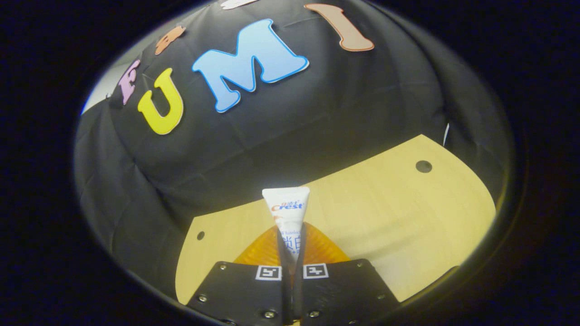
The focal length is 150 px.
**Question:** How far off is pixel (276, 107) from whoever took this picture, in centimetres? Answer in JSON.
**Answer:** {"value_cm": 42}

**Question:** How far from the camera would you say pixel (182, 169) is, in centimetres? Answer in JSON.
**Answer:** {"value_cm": 53}

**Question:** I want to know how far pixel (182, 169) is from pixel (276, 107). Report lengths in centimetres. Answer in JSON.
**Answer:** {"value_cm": 51}

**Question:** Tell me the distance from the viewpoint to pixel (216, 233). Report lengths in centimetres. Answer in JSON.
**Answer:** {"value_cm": 44}

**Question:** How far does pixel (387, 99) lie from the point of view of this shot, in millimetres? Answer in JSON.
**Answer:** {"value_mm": 393}

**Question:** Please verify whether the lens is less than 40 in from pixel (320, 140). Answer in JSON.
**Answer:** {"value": true}

